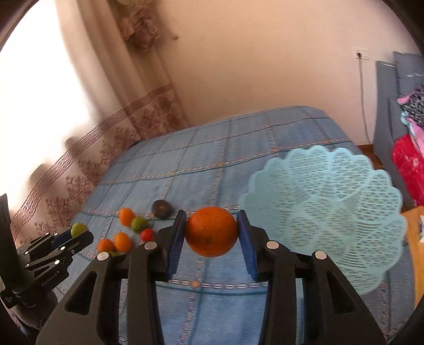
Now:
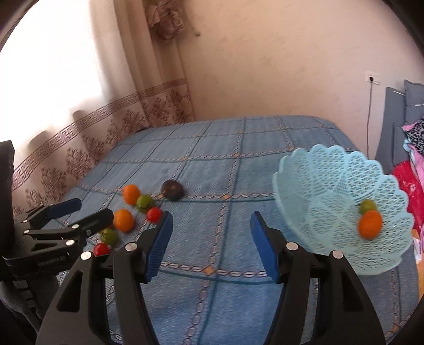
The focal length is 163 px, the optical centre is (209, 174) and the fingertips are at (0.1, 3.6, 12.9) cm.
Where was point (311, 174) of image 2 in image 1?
[290, 182]
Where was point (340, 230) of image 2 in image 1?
[323, 240]
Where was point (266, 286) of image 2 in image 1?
[244, 298]
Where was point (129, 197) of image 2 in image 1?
[125, 220]
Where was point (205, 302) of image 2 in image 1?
[193, 311]
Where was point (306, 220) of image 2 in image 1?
[284, 234]
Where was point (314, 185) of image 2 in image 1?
[294, 193]
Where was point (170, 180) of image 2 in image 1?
[159, 200]
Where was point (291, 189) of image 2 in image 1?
[267, 203]
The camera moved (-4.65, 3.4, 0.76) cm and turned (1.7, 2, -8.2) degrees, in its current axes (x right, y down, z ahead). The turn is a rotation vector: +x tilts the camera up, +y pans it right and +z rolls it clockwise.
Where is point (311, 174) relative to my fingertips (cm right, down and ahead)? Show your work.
In image 1: (290, 182)
Lens distortion: too large to triangulate
Depth ≈ 22.0 cm
Right of the camera ≈ 16.0 cm
Down from the camera ≈ 0.0 cm
From the fingertips = (right, down, depth) - fingertips = (16.0, 0.0, 22.0) - (0.1, 3.6, 12.9) = (15.9, -3.6, 9.1) cm
Between the fingers? no
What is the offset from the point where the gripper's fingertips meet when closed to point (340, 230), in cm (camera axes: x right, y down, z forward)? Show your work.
In image 1: (323, 240)
Lens distortion: too large to triangulate
Depth ≈ 15.0 cm
Right of the camera ≈ 16.8 cm
Down from the camera ≈ 7.2 cm
From the fingertips = (right, down, depth) - fingertips = (16.8, 7.2, 15.0) - (0.1, 3.6, 12.9) = (16.7, 3.6, 2.1) cm
Between the fingers? no
